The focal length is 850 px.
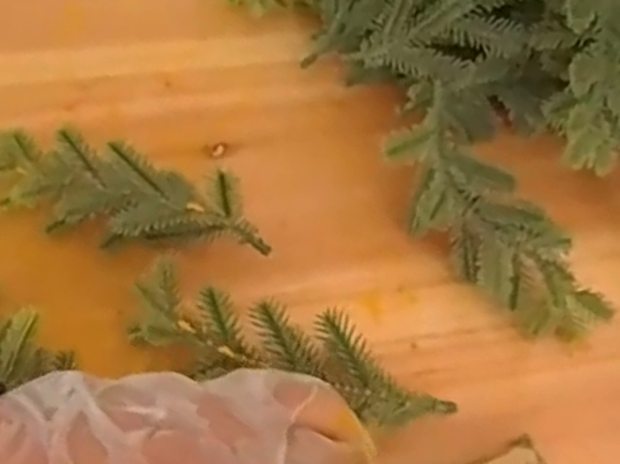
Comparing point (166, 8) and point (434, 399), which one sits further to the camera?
point (166, 8)

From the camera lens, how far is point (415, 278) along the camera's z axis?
36.2cm

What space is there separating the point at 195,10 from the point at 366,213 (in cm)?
14.5

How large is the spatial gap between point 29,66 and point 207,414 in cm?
23.8

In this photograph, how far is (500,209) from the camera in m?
0.342

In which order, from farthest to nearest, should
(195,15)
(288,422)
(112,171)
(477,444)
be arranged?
(195,15), (112,171), (477,444), (288,422)

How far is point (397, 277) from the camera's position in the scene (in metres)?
0.361

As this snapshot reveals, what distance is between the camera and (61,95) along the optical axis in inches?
15.34

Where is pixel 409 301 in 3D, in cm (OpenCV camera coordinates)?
(4.2, 2.9, 35.6)

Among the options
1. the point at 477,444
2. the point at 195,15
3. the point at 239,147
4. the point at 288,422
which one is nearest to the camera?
the point at 288,422

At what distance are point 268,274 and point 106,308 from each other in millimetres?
72

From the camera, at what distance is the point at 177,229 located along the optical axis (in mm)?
335

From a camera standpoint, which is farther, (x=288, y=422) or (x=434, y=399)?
(x=434, y=399)

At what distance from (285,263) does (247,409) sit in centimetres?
13.1

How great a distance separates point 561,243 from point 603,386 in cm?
6.0

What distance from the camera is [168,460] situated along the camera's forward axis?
21.1cm

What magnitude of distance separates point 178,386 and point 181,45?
0.232 meters

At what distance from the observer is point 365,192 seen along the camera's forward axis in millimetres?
386

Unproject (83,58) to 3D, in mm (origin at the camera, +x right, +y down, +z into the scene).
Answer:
(-110, -84, 407)

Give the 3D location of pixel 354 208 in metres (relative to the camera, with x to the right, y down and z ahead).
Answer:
(0.020, -0.011, 0.381)

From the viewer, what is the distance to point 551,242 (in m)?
0.350

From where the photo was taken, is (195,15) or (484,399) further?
(195,15)

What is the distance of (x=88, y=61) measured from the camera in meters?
0.406
